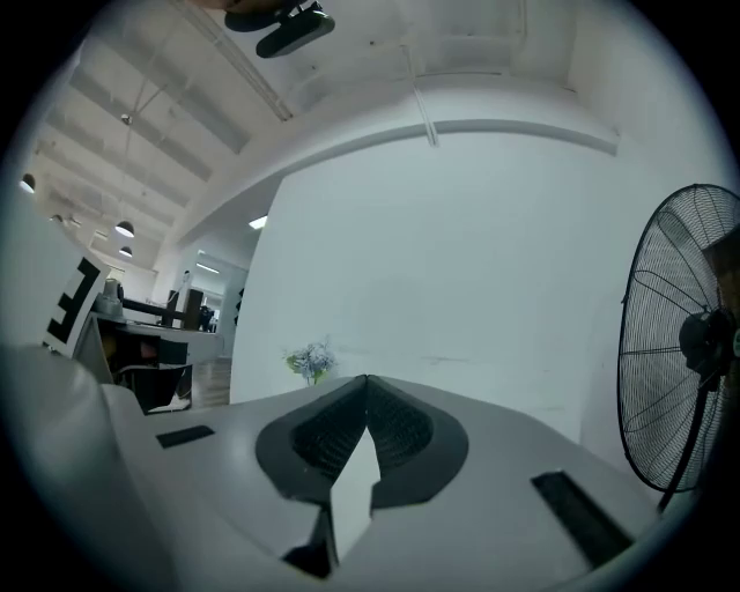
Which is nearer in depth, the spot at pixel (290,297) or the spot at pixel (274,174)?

the spot at pixel (290,297)

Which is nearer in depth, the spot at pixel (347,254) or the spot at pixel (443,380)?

the spot at pixel (443,380)

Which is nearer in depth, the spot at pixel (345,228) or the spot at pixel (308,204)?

the spot at pixel (345,228)

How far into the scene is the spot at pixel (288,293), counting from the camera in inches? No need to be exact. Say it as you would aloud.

twenty-nine inches

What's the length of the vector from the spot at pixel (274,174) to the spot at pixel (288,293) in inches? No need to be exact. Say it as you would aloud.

forty-one inches

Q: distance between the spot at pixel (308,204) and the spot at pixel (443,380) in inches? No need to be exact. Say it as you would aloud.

forty inches

